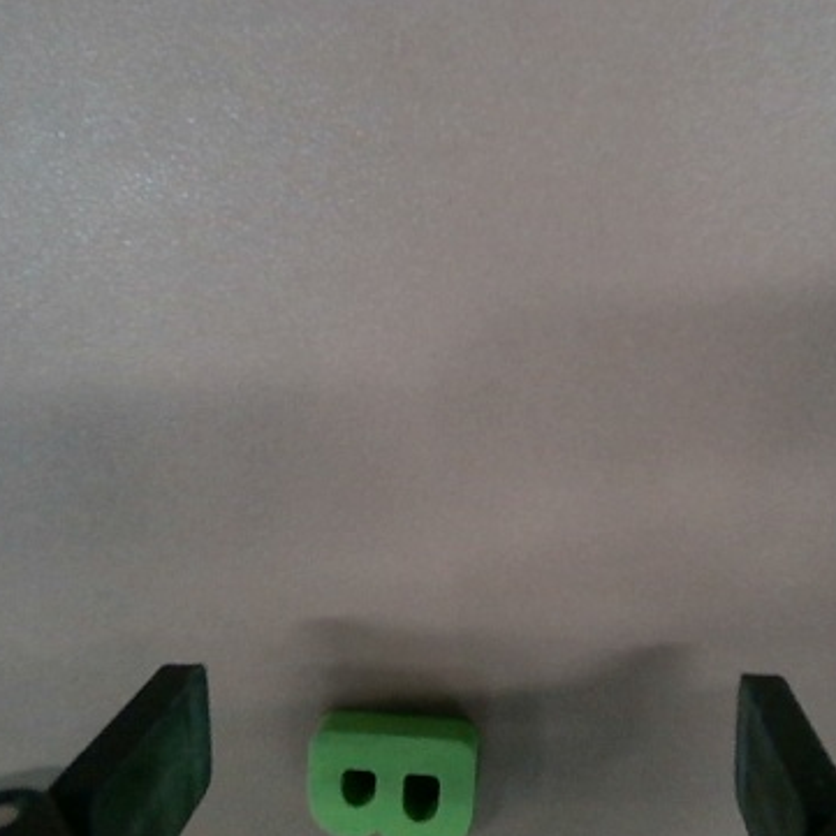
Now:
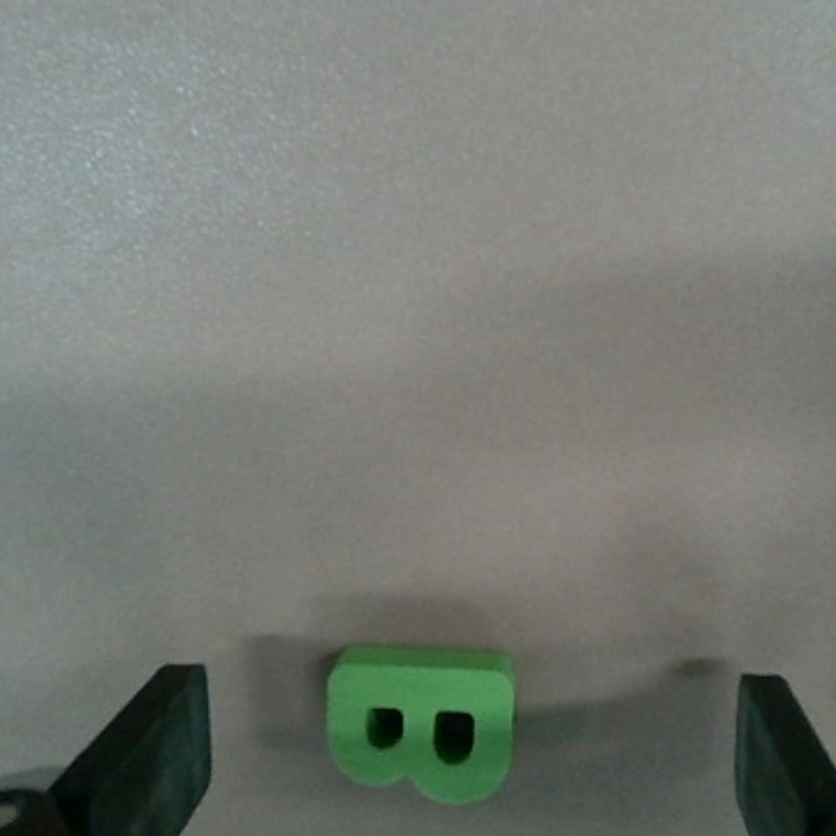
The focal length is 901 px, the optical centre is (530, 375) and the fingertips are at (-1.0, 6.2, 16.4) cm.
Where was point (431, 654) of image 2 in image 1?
[406, 718]
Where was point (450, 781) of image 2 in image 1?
out of view
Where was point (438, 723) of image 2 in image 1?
[407, 785]
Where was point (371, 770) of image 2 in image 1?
[345, 824]
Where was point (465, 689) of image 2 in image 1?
[432, 755]
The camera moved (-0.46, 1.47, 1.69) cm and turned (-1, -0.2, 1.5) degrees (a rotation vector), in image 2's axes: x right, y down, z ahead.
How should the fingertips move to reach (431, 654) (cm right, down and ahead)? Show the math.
Match in image 1: (406, 718)
Lens distortion: small
Corrected for the turn = (406, 718) rotated by (1, 0.2, -1.5) degrees = (419, 703)
Shift in y = 703 − 654 = 49 px
Pixels from centre = 703 − 375 = 328 px
Depth = (focal length × move down − pixels from centre × move ahead) / shift = (901 × 1.47 − 328 × 1.69) / 49 = (1324.47 − 554.32) / 49 = 770.15 / 49 = 15.7 cm
Right of the camera = (x − centre x) × depth / focal length = (431 − 530) × 15.7 / 901 = -1.7 cm
Down from the camera = (y − centre y) × depth / focal length = (654 − 375) × 15.7 / 901 = 4.9 cm
Offset = (right, down, depth) − fingertips = (-1.7, 4.9, 15.7) − (-1.0, 6.2, 16.4) = (-0.7, -1.3, -0.7) cm
Between the fingers? maybe
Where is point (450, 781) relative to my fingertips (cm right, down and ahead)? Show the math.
Match in image 1: out of view, so can't triangulate
Depth by eye ≈ 14.5 cm
Right of the camera = (x − centre x) × depth / focal length = (450 − 530) × 14.5 / 901 = -1.3 cm
Down from the camera = (y − centre y) × depth / focal length = (781 − 375) × 14.5 / 901 = 6.5 cm
Offset = (right, down, depth) − fingertips = (-1.3, 6.5, 14.5) − (-1.0, 6.2, 16.4) = (-0.3, 0.3, -1.9) cm
Between the fingers? yes
